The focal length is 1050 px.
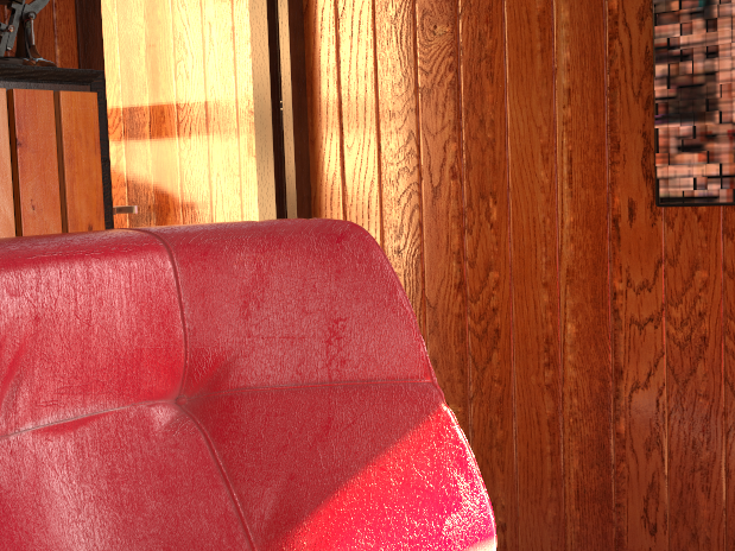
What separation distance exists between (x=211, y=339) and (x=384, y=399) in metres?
0.17

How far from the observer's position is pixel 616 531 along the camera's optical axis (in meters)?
2.37

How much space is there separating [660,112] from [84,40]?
1189 millimetres

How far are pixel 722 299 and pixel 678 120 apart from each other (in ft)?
1.23

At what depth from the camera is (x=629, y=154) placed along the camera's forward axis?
89.5 inches

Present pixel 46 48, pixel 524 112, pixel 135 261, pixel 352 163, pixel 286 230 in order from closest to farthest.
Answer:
pixel 135 261, pixel 286 230, pixel 46 48, pixel 524 112, pixel 352 163

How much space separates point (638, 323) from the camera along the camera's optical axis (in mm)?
2300

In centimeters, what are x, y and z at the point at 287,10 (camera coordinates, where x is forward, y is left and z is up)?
(269, 20, 68)

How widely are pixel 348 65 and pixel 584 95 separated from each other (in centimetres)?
64

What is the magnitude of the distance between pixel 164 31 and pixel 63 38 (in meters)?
0.79

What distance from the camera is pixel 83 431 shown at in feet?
2.90

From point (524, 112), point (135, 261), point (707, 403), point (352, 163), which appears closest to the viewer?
point (135, 261)

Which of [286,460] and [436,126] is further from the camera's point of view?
[436,126]

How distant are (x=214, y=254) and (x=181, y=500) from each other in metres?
0.22

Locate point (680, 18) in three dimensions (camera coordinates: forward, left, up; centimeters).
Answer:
(212, -61, 50)

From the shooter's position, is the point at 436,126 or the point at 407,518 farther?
the point at 436,126

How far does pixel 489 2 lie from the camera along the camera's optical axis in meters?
2.43

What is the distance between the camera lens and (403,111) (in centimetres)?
259

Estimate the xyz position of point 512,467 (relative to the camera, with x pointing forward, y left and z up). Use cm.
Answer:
(251, -34, -45)

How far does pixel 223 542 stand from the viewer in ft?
3.03

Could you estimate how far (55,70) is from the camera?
175cm

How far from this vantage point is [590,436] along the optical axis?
2.39 metres

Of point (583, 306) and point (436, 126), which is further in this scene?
point (436, 126)
